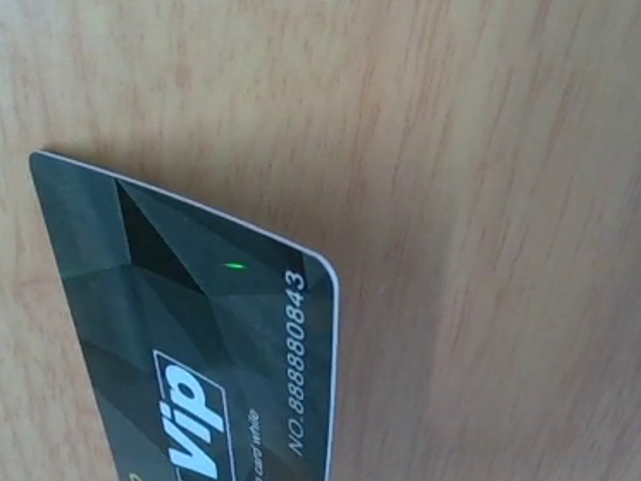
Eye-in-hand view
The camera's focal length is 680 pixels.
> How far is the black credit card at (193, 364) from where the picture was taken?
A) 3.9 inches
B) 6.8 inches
A)
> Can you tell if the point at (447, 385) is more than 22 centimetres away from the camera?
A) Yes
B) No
B)
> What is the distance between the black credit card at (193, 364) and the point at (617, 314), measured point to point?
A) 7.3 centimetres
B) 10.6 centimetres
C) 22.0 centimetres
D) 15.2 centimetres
A)
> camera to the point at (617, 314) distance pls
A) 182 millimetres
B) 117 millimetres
B)
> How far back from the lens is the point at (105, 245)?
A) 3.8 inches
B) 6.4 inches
A)
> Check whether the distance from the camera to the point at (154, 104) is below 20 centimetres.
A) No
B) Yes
B)
